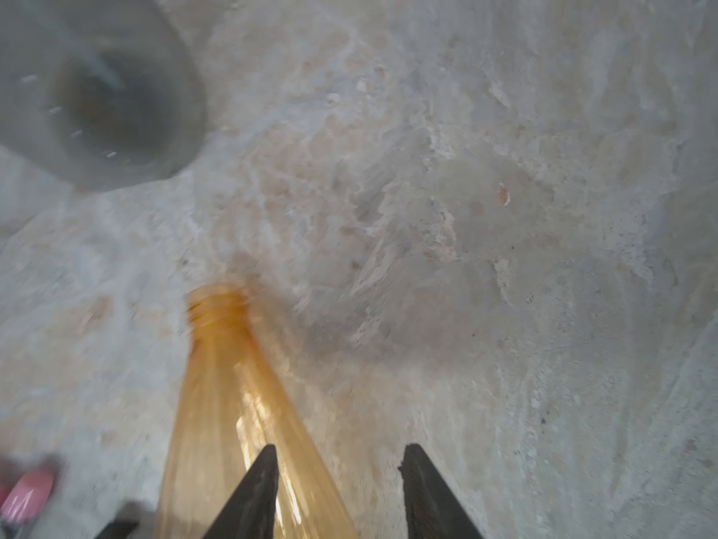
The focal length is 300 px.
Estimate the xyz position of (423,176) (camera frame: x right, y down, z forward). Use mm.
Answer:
(34, -46, 170)

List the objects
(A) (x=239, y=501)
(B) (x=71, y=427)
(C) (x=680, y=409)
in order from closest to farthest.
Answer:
1. (A) (x=239, y=501)
2. (B) (x=71, y=427)
3. (C) (x=680, y=409)

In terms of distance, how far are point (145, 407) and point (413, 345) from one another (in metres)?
0.145

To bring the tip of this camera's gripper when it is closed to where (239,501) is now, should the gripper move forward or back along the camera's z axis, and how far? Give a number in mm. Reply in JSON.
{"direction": "back", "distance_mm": 26}

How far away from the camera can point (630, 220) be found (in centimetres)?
17.9

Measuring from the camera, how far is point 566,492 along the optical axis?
16.7 cm

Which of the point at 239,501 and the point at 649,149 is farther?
the point at 649,149

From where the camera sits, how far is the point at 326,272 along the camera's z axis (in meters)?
0.162

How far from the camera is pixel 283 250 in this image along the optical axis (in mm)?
160

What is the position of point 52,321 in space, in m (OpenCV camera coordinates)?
(-0.161, 0.025, 0.147)

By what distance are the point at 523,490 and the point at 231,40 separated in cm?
27.6

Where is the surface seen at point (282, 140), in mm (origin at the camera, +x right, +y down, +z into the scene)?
(-42, -64, 163)

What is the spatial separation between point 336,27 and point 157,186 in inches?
4.92

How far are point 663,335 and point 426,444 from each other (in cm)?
14.4

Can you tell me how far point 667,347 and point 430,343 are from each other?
133mm

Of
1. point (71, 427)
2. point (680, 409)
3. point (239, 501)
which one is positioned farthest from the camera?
point (680, 409)

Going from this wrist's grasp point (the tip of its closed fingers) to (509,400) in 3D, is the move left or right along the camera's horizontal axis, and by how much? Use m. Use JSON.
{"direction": "right", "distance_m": 0.087}

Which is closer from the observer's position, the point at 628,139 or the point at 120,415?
the point at 120,415

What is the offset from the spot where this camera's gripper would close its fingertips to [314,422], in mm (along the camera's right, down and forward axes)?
(-19, 21, 64)

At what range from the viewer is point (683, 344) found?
0.177m

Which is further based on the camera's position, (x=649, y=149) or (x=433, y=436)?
(x=649, y=149)

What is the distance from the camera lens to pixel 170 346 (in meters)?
0.152

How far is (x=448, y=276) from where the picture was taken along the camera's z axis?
0.168 metres

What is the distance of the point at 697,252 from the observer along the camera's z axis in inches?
7.14

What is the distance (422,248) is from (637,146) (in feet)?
0.433

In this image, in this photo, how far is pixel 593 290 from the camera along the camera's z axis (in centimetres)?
17.5

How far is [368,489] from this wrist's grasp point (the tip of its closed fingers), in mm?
85
